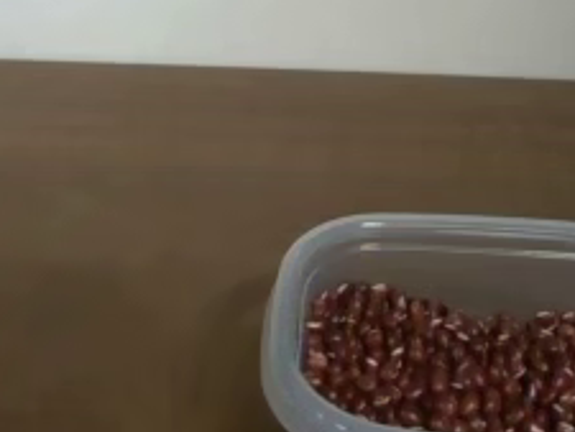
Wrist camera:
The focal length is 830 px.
how far is it the point at 246,226 to the point at 192,54
I need it in inches. 8.9 inches.
Which is closer: the point at 208,325, the point at 369,425? The point at 369,425.
Camera-wise, the point at 479,62 or the point at 246,226, which is closer? The point at 246,226.
Tell me the distance between the camera and the point at 187,216. I need it in inches. 17.9 inches.
depth from camera for the point at 481,60
I need it in inches. 24.1 inches.
Estimate how far from the lens the point at 192,54 is. I need it in inches. 24.6 inches.
